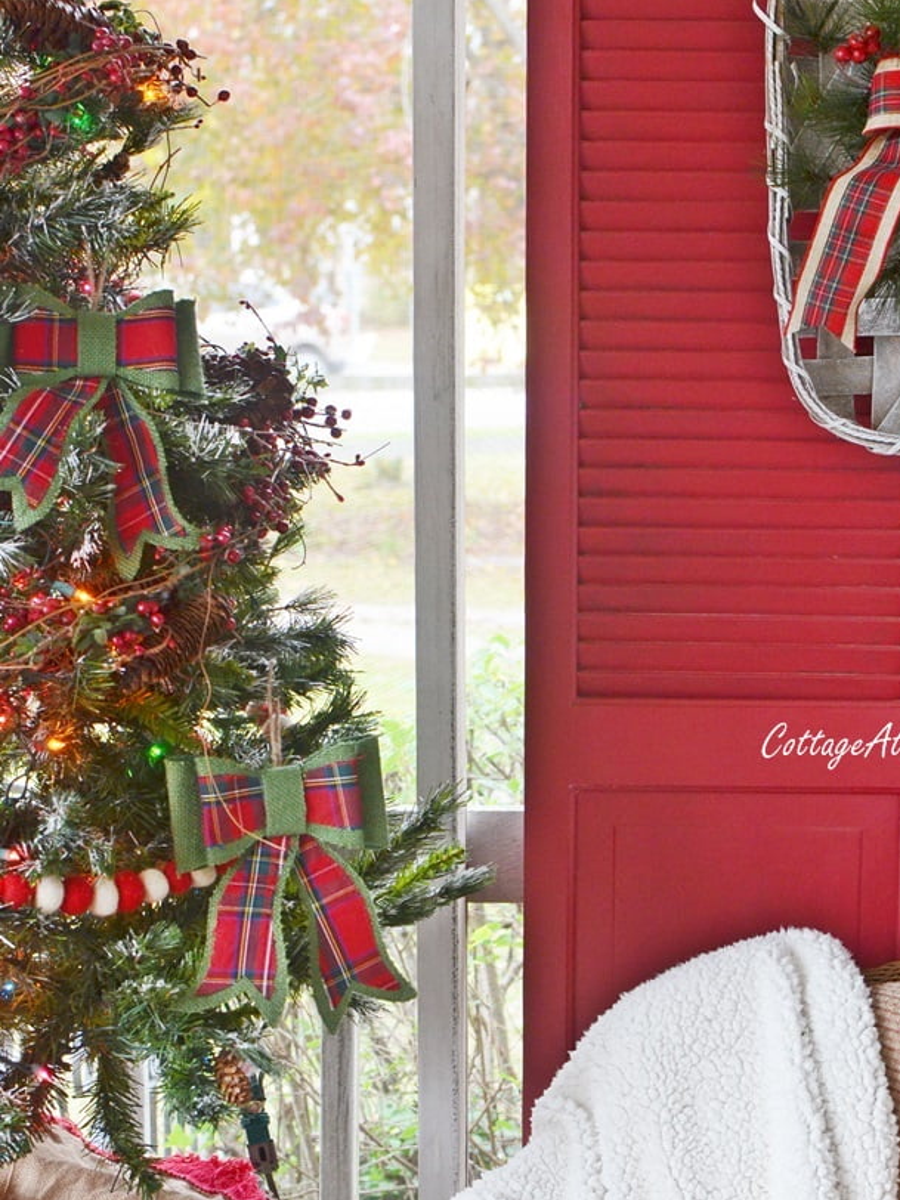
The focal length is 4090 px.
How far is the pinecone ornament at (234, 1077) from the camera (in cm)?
373.4
